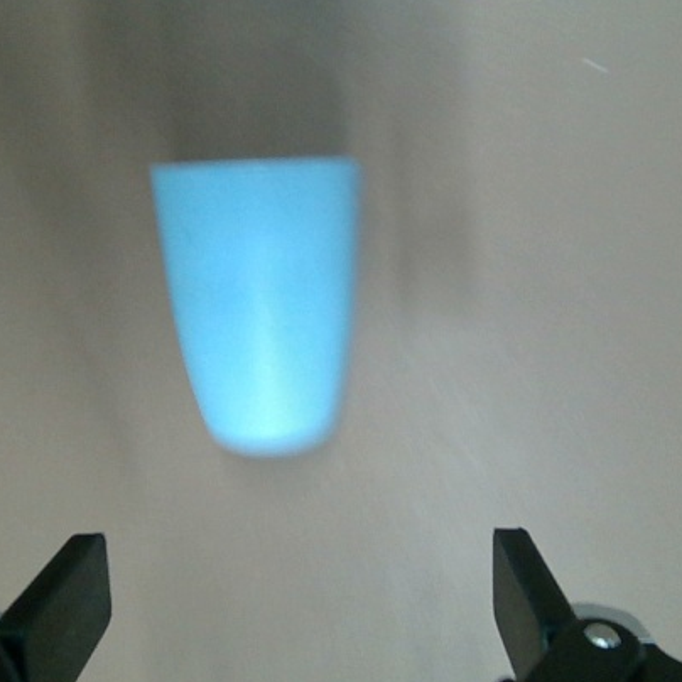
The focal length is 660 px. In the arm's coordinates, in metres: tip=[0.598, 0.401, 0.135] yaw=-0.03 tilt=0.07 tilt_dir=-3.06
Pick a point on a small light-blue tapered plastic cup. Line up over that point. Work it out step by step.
Small light-blue tapered plastic cup: at (259, 303)
Going straight down, the gripper lands at: (333, 420)
Offset right in the image: about -0.022 m
Offset up in the image: about 0.052 m
Image right, in the arm's axes = (cos(yaw), sin(yaw)) = (cos(-0.03), sin(-0.03)) = (1.000, -0.030)
Image up, in the arm's axes = (-sin(yaw), cos(yaw)) = (0.030, 1.000)
Move = offset right * image right + offset up * image up = -0.022 * (1.000, -0.030) + 0.052 * (0.030, 1.000) = (-0.020, 0.053) m
Goal = tip + move = (0.598, 0.401) + (-0.020, 0.053) = (0.578, 0.454) m
Length of the move = sqrt((-0.020)^2 + 0.053^2) = 0.057 m
Lined up already (within 0.02 m)? 0.057 >= 0.02, so no
